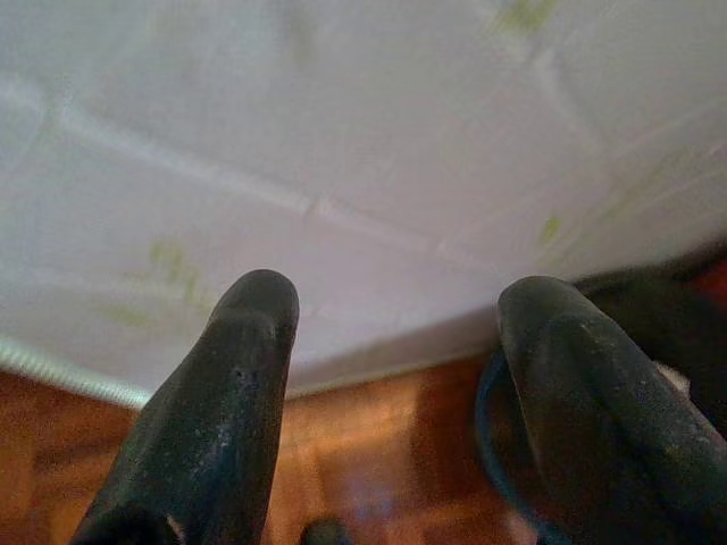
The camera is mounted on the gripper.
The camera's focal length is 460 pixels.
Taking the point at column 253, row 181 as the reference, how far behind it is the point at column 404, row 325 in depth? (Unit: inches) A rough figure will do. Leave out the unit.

10

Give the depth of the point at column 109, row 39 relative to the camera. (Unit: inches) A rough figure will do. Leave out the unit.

5

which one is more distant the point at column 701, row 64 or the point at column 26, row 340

point at column 26, row 340

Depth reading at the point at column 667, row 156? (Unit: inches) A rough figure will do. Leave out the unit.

11

